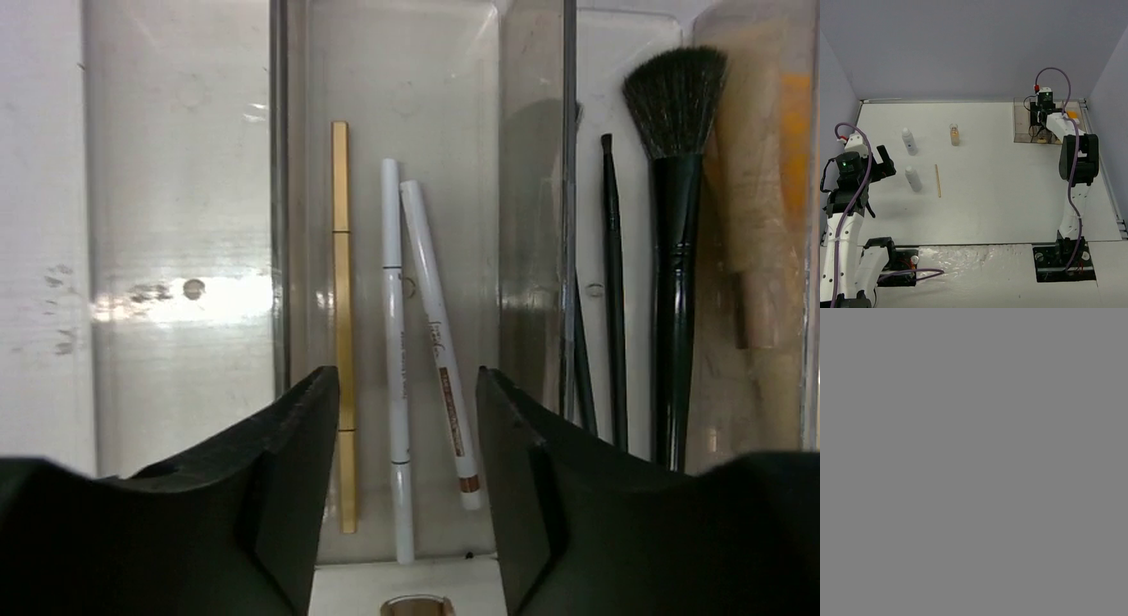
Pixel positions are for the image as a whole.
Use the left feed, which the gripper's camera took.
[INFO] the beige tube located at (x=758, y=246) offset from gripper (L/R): 13 centimetres right
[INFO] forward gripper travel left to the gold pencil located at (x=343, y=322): 4 centimetres
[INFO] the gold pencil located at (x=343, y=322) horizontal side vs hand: left
